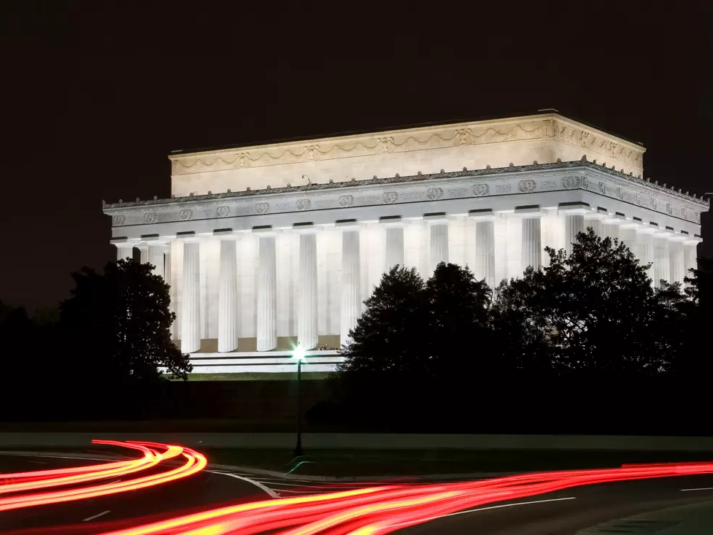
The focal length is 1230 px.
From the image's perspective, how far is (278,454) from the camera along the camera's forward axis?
65.5 m

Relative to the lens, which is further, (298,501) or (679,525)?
(298,501)

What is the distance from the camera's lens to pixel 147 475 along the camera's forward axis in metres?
48.7

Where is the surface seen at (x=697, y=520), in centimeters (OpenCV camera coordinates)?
(854, 634, 3073)

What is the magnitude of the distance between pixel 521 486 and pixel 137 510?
15.1 metres

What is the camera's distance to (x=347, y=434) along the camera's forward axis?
68.9m

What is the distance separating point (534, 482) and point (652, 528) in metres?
15.8

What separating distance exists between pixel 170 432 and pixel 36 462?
19.9 meters

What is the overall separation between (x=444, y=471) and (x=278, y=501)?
55.9ft

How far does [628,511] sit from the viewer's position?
1406 inches

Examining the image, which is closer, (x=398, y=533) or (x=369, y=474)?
(x=398, y=533)

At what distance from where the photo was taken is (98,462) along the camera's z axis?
195 feet

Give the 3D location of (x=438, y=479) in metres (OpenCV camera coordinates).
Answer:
(3.22, 8.38, 48.45)

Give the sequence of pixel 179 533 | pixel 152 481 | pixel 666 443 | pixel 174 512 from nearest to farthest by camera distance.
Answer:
pixel 179 533, pixel 174 512, pixel 152 481, pixel 666 443

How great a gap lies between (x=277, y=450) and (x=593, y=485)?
26730 mm

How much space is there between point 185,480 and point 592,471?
54.1 ft

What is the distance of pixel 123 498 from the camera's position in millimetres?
38640

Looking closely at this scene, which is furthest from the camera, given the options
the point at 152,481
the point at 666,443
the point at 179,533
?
the point at 666,443

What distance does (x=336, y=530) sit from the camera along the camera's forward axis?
92.8ft

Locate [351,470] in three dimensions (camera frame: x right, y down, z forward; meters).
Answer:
(-0.22, 8.74, 52.94)

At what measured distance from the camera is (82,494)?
39.2 metres

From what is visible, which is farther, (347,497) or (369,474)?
(369,474)

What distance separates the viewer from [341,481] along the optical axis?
160ft
